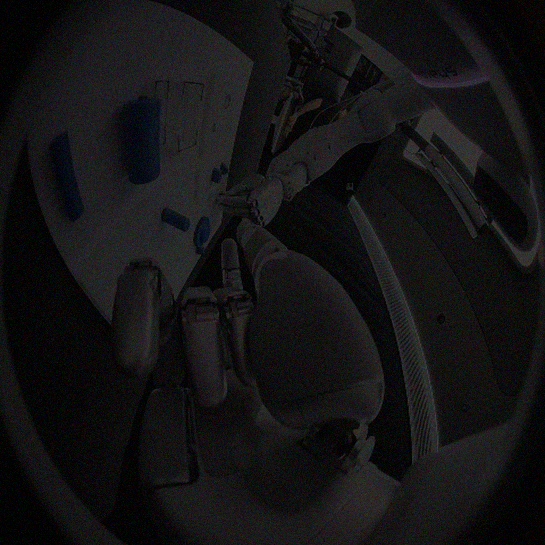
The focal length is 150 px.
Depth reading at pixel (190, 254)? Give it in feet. From where the picture was taken, pixel (190, 254) is about 1.1 feet away.
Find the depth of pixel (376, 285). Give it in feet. The range from the camera to pixel (376, 285) is 5.2 feet.
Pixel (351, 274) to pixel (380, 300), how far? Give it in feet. The actual distance between pixel (351, 274) and pixel (380, 300) is close to 1.5 feet.
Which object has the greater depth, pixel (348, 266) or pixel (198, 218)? Of pixel (348, 266) and pixel (198, 218), the one sitting further away is pixel (348, 266).
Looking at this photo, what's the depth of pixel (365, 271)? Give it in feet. From the viewpoint of this photo, pixel (365, 271) is 5.4 feet away.
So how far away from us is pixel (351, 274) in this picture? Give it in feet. The camera is separated from pixel (351, 274) by 4.8 feet.
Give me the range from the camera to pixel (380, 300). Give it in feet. The estimated depth of pixel (380, 300) from the camera is 4.7 feet.
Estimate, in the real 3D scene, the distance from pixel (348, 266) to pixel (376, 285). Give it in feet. Pixel (348, 266) and pixel (376, 285) are 1.6 feet apart.
